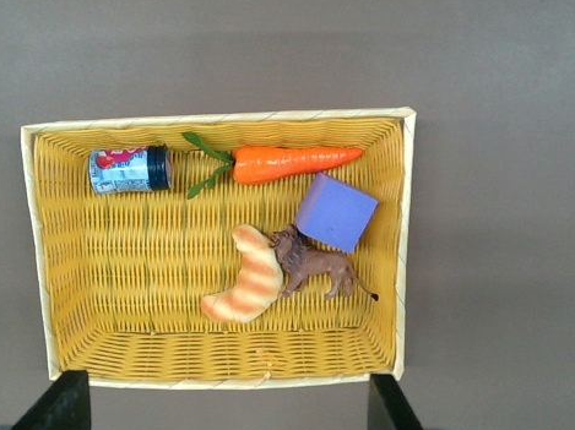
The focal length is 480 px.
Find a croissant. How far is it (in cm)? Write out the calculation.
Location: (260, 277)
Endpoints: (229, 321), (266, 238)
Span in pixels = sqrt((266 - 229)**2 + (321 - 238)**2) = 91 px
Actual span ~ 10.2 cm
Depth = focal length * actual span / span in pixels = 480 * 10.2 / 91 = 53.8 cm
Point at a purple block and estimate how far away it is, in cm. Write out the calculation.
Location: (334, 212)
Endpoints: (304, 198), (364, 228)
Span in pixels = sqrt((364 - 304)**2 + (228 - 198)**2) = 67 px
Actual span ~ 7.0 cm
Depth = focal length * actual span / span in pixels = 480 * 7.0 / 67 = 50.1 cm
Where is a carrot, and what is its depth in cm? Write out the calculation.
Location: (255, 165)
Endpoints: (222, 162), (364, 151)
Span in pixels = sqrt((364 - 222)**2 + (162 - 151)**2) = 142 px
Actual span ~ 15.5 cm
Depth = focal length * actual span / span in pixels = 480 * 15.5 / 142 = 52.4 cm
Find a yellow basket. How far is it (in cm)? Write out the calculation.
Location: (128, 261)
Endpoints: (37, 260), (405, 244)
Span in pixels = sqrt((405 - 37)**2 + (260 - 244)**2) = 368 px
Actual span ~ 38.1 cm
Depth = focal length * actual span / span in pixels = 480 * 38.1 / 368 = 49.7 cm
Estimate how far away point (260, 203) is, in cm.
53.9
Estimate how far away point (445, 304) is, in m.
0.562
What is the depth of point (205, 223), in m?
0.543
